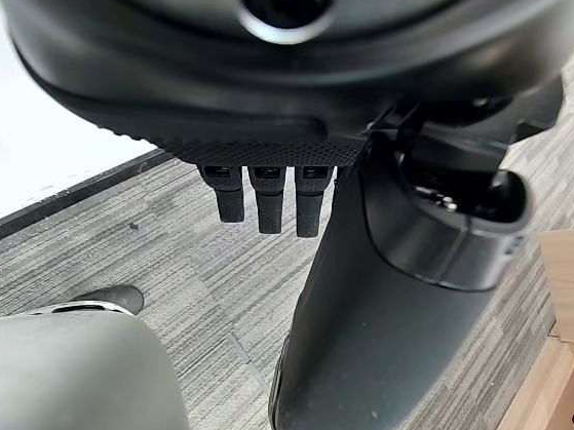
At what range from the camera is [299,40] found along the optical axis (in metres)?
0.046

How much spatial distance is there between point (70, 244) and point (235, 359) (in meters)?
0.362

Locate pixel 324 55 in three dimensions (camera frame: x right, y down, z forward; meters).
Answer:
(0.006, -0.024, 0.047)

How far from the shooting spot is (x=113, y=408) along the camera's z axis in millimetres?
128

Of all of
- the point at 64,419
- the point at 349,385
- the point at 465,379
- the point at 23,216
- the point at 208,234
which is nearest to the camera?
the point at 349,385

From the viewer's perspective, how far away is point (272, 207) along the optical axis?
0.162 meters

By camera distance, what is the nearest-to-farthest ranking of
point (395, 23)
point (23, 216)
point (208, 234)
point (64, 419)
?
point (395, 23)
point (64, 419)
point (23, 216)
point (208, 234)

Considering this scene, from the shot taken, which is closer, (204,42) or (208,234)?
(204,42)

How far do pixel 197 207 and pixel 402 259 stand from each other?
0.598 m

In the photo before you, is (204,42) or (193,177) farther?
(193,177)

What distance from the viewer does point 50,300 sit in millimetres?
511

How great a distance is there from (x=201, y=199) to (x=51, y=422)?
0.536m

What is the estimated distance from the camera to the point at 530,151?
1112 millimetres

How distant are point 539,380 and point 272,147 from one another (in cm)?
134.3

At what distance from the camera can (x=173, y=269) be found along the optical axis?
0.589 metres

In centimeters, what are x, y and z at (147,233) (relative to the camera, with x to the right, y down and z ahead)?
(-25.4, 3.4, 57.8)

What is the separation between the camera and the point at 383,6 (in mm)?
41

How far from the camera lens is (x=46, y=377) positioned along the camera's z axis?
0.392 ft

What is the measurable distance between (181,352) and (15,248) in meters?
0.315

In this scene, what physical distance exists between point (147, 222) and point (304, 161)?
56.2 centimetres

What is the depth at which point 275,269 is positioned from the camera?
676 millimetres

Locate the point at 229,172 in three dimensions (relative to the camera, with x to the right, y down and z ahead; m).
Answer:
(-0.024, -0.018, 0.132)

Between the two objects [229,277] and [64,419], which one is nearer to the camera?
[64,419]
